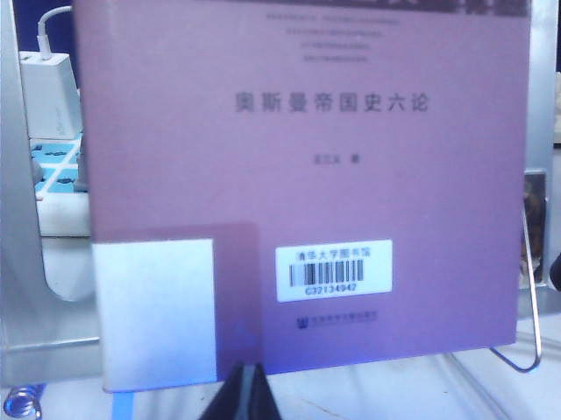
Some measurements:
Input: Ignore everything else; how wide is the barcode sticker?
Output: 1.9 cm
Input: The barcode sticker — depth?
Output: 13.6 cm
